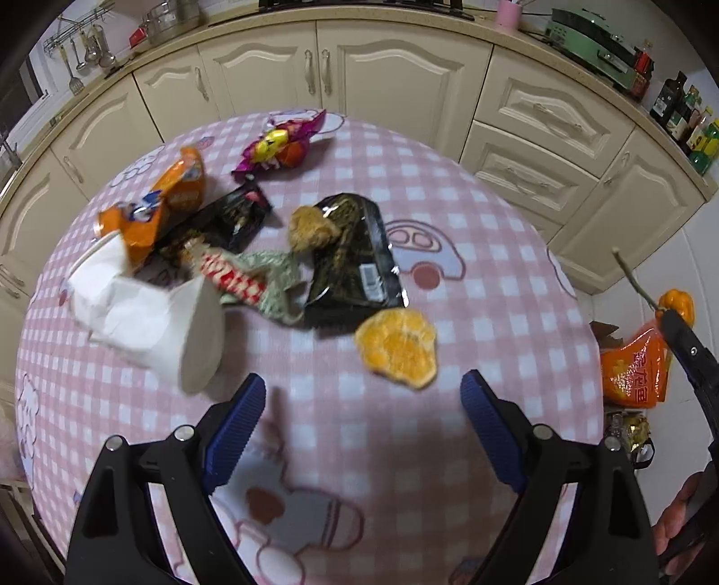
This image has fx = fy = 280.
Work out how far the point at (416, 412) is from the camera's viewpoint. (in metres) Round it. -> 0.12
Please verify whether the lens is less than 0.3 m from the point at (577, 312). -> yes
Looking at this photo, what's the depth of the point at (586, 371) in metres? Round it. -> 0.13
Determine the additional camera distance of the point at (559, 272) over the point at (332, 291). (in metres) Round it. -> 0.02
